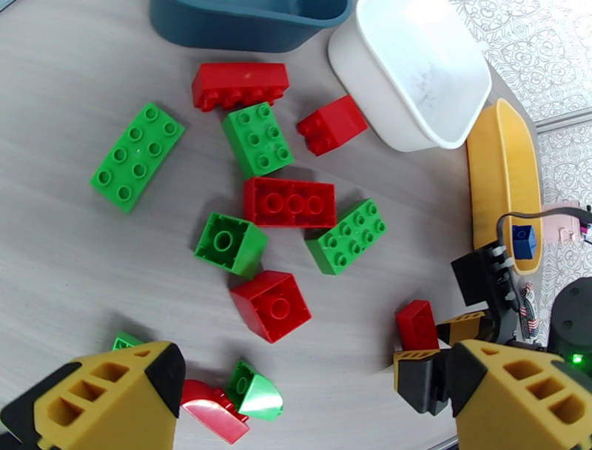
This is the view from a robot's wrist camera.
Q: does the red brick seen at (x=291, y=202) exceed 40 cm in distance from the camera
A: no
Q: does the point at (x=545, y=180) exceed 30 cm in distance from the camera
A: yes
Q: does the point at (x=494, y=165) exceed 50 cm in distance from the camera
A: no
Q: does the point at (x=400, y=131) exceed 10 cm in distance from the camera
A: yes
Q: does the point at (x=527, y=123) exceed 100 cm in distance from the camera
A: no
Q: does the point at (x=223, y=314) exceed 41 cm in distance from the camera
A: no
